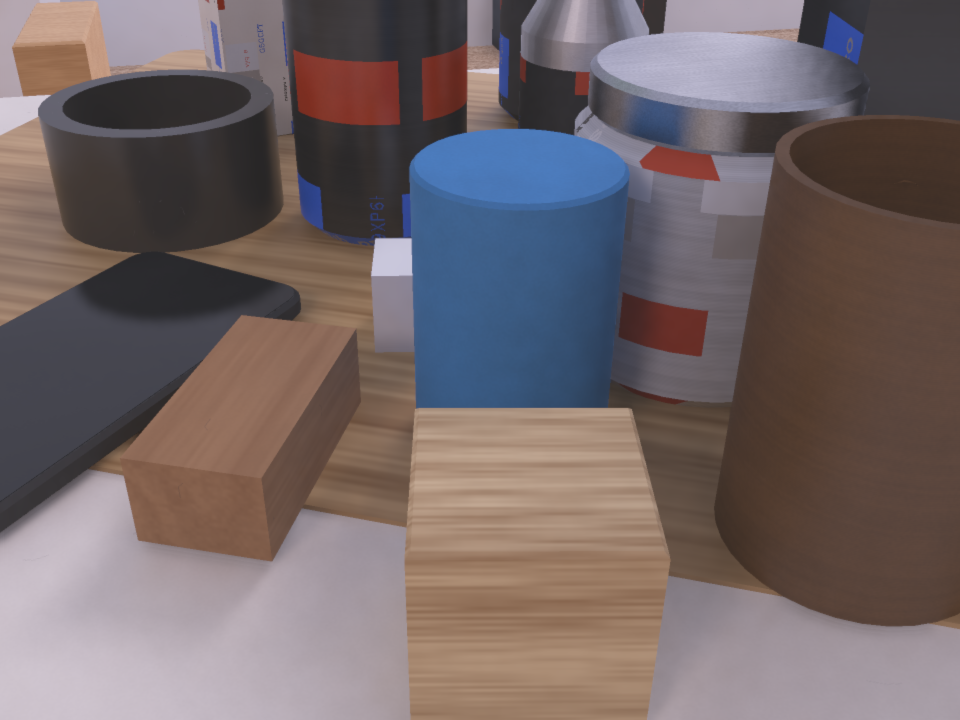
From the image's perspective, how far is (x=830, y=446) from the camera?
0.709 feet

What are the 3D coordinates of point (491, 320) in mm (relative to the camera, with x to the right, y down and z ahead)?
(3, -10, 249)

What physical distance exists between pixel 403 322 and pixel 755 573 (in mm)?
142

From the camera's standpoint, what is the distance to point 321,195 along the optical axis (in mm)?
400

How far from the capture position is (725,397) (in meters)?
0.30

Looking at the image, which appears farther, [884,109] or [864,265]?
[884,109]

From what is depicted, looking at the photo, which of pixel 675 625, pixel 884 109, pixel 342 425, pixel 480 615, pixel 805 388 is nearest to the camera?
pixel 480 615

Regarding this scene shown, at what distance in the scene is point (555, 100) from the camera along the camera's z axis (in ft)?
1.32

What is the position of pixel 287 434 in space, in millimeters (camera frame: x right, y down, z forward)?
(-49, 19, 251)

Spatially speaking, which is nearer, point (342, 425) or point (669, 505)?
point (669, 505)

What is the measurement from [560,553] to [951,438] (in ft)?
0.29

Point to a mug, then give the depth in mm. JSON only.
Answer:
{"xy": [853, 376], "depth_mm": 206}

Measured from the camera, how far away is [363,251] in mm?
405

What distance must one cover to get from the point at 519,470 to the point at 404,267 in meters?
0.14

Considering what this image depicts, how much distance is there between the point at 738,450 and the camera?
0.24m

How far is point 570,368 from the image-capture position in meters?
0.26

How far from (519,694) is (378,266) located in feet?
0.54

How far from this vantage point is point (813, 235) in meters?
0.20
